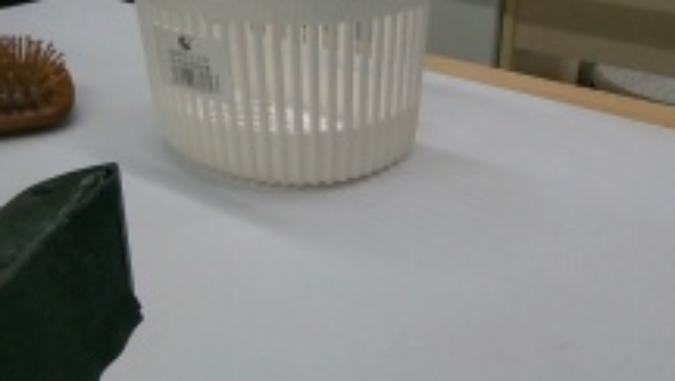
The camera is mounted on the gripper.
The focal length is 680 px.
**Question:** Compute the depth of the basket seen at [282, 42] in camera coordinates.
**Answer:** about 29 cm

**Question:** Give me the range from the camera to point [367, 373].
**Answer:** about 22 cm

**Question:** closer to camera: point [454, 29] or point [564, 376]?
**Answer:** point [564, 376]

